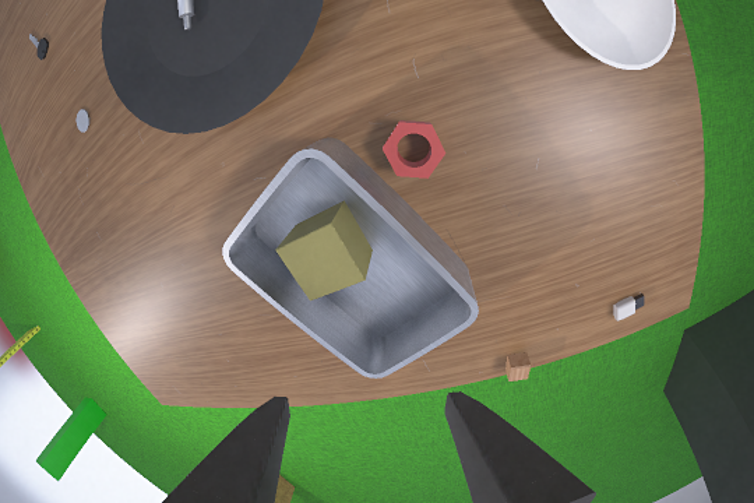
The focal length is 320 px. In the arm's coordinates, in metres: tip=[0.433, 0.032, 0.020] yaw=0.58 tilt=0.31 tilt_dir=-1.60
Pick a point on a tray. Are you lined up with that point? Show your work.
Tray: at (397, 278)
Going straight down, the gripper lands at: (386, 291)
Offset right in the picture ≈ 0.008 m
Offset up in the picture ≈ 0.012 m
Picture right, in the arm's axes = (cos(yaw), sin(yaw)) = (cos(0.58), sin(0.58)) = (0.836, 0.548)
Picture up, in the arm's axes = (-sin(yaw), cos(yaw)) = (-0.548, 0.836)
Move = offset right * picture right + offset up * picture up = 0.008 * (0.836, 0.548) + 0.012 * (-0.548, 0.836) = (0.000, 0.014) m
Goal = tip + move = (0.433, 0.032) + (0.000, 0.014) = (0.433, 0.046) m
Distance to move = sqrt(0.000^2 + 0.014^2) = 0.014 m
Lined up (within 0.02 m)? 0.014 < 0.02, so yes
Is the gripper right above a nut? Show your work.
Nut: at (414, 166)
Going straight down, the gripper lands at: (386, 291)
Offset right in the picture ≈ 0.013 m
Offset up in the picture ≈ 0.097 m
Picture right, in the arm's axes = (cos(yaw), sin(yaw)) = (cos(0.58), sin(0.58)) = (0.836, 0.548)
Picture up, in the arm's axes = (-sin(yaw), cos(yaw)) = (-0.548, 0.836)
Move = offset right * picture right + offset up * picture up = 0.013 * (0.836, 0.548) + 0.097 * (-0.548, 0.836) = (-0.042, 0.088) m
Goal = tip + move = (0.433, 0.032) + (-0.042, 0.088) = (0.391, 0.120) m
Distance to move = sqrt((-0.042)^2 + 0.088^2) = 0.098 m
Lined up (within 0.02 m)? 0.098 >= 0.02, so no
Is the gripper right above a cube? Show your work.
Cube: at (327, 252)
Going straight down, the gripper lands at: (386, 291)
Offset right in the picture ≈ -0.034 m
Offset up in the picture ≈ 0.051 m
Picture right, in the arm's axes = (cos(yaw), sin(yaw)) = (cos(0.58), sin(0.58)) = (0.836, 0.548)
Picture up, in the arm's axes = (-sin(yaw), cos(yaw)) = (-0.548, 0.836)
Move = offset right * picture right + offset up * picture up = -0.034 * (0.836, 0.548) + 0.051 * (-0.548, 0.836) = (-0.056, 0.024) m
Goal = tip + move = (0.433, 0.032) + (-0.056, 0.024) = (0.377, 0.056) m
Distance to move = sqrt((-0.056)^2 + 0.024^2) = 0.061 m
Lined up (within 0.02 m)? 0.061 >= 0.02, so no
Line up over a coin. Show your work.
Coin: at (83, 120)
Going straight down, the gripper lands at: (386, 291)
Offset right in the picture ≈ -0.285 m
Offset up in the picture ≈ 0.149 m
Picture right, in the arm's axes = (cos(yaw), sin(yaw)) = (cos(0.58), sin(0.58)) = (0.836, 0.548)
Picture up, in the arm's axes = (-sin(yaw), cos(yaw)) = (-0.548, 0.836)
Move = offset right * picture right + offset up * picture up = -0.285 * (0.836, 0.548) + 0.149 * (-0.548, 0.836) = (-0.320, -0.032) m
Goal = tip + move = (0.433, 0.032) + (-0.320, -0.032) = (0.113, 0.000) m
Distance to move = sqrt((-0.320)^2 + (-0.032)^2) = 0.322 m
Lined up to begin with (within 0.02 m)? 0.322 >= 0.02, so no
